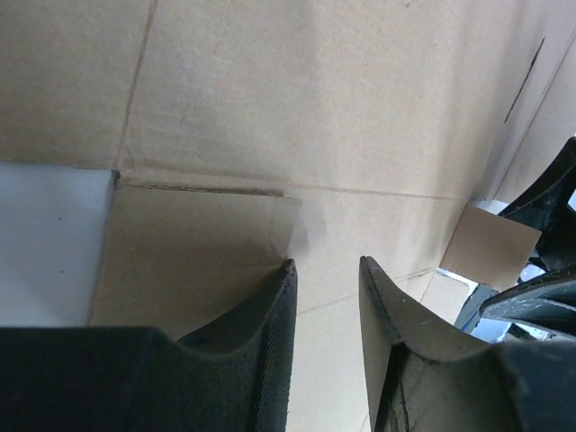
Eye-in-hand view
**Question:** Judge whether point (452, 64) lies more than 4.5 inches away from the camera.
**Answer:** yes

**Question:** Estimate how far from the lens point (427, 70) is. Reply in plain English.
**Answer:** The camera is 6 inches from point (427, 70).

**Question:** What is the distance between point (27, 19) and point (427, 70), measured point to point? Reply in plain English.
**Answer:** The distance is about 6 inches.

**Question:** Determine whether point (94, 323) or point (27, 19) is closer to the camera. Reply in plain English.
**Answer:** Point (27, 19) is nearer the lens.

